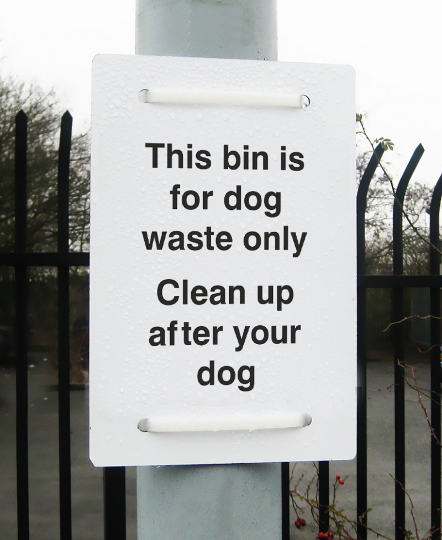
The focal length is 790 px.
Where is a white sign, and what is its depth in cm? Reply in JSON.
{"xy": [222, 262], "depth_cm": 58.9}
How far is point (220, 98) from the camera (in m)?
0.592
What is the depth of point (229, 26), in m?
0.587
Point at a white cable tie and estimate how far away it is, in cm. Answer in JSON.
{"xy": [222, 423], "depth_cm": 58.4}
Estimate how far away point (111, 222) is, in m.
0.587
